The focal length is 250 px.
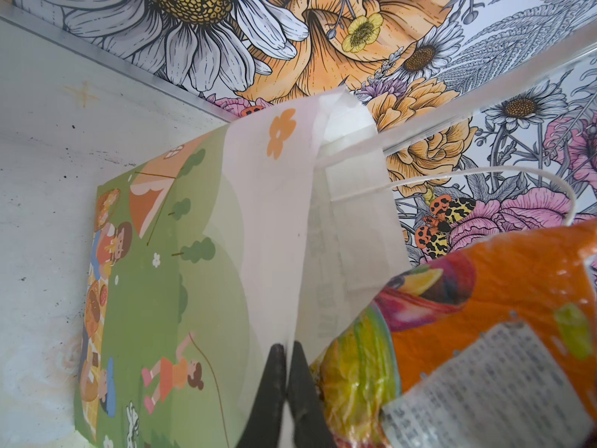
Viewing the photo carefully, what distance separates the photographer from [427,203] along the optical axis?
65.3cm

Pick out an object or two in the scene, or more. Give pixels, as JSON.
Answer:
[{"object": "string handle", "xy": [490, 170]}]

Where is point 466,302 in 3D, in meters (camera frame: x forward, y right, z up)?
(0.098, 0.062, -0.027)

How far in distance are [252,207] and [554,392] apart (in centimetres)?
12.7

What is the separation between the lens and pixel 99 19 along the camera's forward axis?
0.297 meters

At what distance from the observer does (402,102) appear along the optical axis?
57.3 centimetres

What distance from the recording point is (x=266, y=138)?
0.438 feet

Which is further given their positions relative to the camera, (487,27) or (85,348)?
(487,27)

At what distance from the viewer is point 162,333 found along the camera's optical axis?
155mm

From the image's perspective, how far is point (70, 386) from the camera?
0.219 meters

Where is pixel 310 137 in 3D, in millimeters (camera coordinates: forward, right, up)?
(119, 5, 38)

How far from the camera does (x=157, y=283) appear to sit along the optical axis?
16.6 cm

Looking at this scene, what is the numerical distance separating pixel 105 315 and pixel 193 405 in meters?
0.126

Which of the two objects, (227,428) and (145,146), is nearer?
(227,428)

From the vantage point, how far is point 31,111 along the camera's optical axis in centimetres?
24.3

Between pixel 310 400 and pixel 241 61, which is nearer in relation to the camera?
pixel 310 400

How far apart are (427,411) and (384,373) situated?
0.62 inches

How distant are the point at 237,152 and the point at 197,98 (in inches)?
14.50
